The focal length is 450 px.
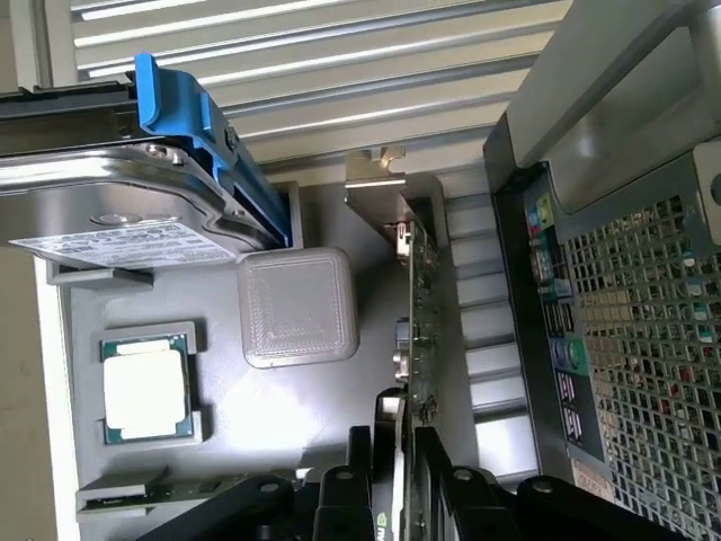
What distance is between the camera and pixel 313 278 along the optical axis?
4.47 inches

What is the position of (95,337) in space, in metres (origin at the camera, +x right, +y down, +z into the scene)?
(-0.148, 0.035, 0.246)

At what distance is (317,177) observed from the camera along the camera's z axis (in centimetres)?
26.6

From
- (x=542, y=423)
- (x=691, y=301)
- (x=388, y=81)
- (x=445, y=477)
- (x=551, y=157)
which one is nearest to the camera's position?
(x=445, y=477)

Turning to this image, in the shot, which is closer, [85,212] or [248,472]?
[85,212]

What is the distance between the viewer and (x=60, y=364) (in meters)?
0.25

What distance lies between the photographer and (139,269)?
242 mm

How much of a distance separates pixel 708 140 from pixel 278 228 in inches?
6.44

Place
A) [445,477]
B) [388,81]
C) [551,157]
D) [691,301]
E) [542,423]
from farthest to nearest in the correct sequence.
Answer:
[388,81], [542,423], [551,157], [691,301], [445,477]

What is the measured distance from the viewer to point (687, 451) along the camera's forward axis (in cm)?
13.9

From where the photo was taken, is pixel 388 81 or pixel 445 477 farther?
pixel 388 81

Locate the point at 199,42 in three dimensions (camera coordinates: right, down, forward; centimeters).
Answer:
(-10.0, -14.7, 27.6)

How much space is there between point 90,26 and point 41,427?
0.25 m

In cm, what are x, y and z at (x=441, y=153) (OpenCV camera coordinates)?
(4.8, -7.3, 26.3)

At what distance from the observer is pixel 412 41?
0.27 meters

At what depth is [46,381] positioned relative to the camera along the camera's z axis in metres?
0.25

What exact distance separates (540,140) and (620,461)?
0.14 metres

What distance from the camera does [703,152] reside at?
0.10m

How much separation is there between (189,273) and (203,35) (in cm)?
15.1

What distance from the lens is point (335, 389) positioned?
247mm

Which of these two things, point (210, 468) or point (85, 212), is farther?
point (210, 468)

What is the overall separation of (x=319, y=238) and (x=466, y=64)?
0.462 ft

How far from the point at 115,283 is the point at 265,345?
163mm
